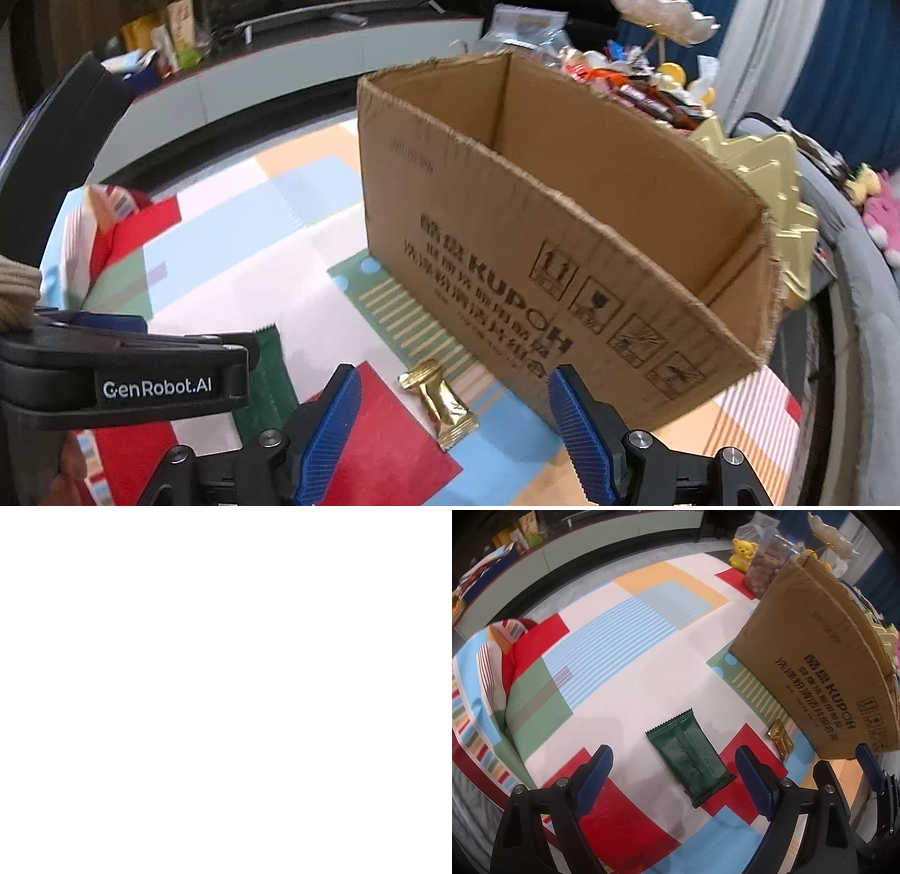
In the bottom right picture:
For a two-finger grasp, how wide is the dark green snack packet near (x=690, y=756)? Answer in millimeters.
50
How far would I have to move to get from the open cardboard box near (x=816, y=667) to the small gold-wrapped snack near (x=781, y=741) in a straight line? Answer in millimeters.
98
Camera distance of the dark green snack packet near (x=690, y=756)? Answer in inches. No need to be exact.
6
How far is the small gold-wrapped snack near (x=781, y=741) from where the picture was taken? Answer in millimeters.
175
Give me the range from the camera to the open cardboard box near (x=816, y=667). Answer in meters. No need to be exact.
0.12
